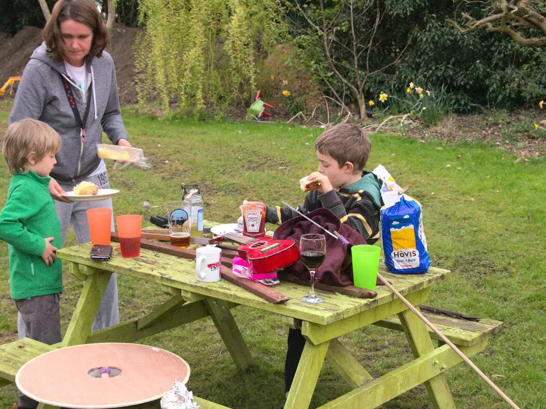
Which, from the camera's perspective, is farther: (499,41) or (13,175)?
(499,41)

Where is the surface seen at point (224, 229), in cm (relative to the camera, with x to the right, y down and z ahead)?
(-25, 13, 369)

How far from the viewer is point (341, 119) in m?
12.9

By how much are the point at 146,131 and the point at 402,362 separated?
28.3 ft

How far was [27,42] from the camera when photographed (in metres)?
22.5

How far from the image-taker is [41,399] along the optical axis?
2554mm

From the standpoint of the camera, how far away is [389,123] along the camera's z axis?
39.1 feet

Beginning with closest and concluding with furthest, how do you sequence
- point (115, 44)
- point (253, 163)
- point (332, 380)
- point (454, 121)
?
1. point (332, 380)
2. point (253, 163)
3. point (454, 121)
4. point (115, 44)

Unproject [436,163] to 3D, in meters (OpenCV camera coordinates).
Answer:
(2.08, -0.51, 9.34)

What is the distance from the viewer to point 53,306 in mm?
3565

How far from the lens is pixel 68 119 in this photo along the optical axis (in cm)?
392

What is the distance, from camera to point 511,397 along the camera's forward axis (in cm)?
389

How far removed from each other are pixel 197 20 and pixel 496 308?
8.63m

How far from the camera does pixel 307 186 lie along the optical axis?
3220 mm

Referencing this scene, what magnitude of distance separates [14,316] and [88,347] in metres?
2.18

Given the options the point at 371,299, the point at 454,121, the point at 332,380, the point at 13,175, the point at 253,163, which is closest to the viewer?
the point at 371,299

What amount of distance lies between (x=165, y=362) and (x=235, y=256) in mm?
590

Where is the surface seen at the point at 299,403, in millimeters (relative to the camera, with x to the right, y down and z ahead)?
(101, 773, 2812)

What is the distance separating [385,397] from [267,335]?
1640mm

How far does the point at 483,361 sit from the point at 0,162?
7693mm

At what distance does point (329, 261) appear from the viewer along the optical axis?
2.94 m

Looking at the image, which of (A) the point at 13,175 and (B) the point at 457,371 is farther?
(B) the point at 457,371

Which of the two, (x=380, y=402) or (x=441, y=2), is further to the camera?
(x=441, y=2)
